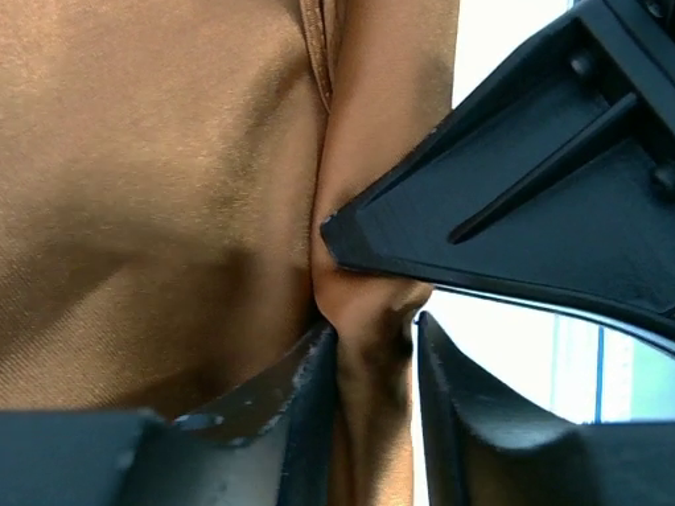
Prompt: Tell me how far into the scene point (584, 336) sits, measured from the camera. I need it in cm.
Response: I'd say 29.3 centimetres.

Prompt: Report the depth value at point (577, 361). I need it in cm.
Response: I'd estimate 28.5 centimetres.

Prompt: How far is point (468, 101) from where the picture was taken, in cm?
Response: It's 11.4 centimetres away.

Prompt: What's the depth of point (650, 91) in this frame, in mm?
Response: Point (650, 91) sits about 89 millimetres away.

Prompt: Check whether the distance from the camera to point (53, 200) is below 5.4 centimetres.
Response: nope

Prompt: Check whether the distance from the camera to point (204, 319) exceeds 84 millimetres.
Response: yep

